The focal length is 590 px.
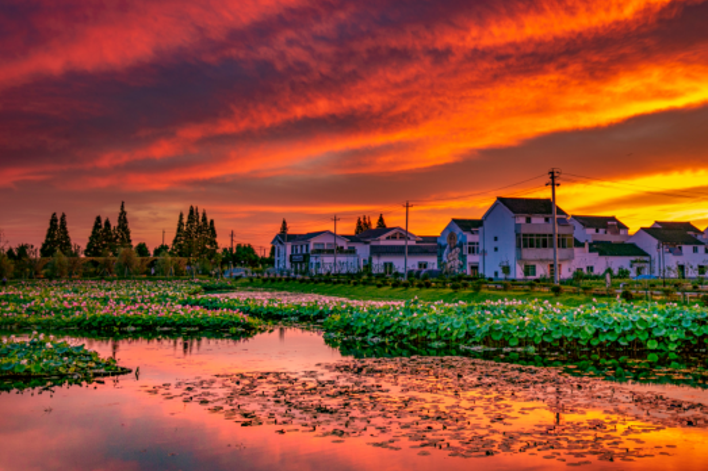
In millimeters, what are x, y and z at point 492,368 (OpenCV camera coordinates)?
(2971, 2869, 12559)

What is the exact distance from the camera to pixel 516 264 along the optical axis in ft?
202

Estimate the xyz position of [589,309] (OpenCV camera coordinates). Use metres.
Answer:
(7.00, 2.20, 17.24)

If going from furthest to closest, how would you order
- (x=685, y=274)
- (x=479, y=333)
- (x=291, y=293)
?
(x=685, y=274) > (x=291, y=293) > (x=479, y=333)

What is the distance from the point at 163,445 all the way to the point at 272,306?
825 inches

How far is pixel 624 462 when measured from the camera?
6367mm

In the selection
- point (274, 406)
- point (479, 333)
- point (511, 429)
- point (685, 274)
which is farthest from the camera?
point (685, 274)

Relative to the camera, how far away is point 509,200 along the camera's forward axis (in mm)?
64818

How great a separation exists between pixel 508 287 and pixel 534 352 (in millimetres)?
22439

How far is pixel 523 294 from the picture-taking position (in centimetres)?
3323

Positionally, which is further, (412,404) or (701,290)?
(701,290)

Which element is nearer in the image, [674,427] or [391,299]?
[674,427]

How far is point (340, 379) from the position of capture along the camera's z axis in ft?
37.5

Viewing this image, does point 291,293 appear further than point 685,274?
No

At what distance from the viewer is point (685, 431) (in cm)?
757

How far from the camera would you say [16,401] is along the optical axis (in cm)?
995

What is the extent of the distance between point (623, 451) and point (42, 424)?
25.2ft

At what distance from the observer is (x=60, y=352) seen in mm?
13380

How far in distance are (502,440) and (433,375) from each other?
4.59m

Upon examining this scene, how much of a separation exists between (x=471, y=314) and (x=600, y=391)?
834 centimetres

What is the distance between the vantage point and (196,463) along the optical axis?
664 cm

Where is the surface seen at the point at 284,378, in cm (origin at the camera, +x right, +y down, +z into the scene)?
(-136, 282, 1165)

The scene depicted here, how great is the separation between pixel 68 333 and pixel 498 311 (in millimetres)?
14796
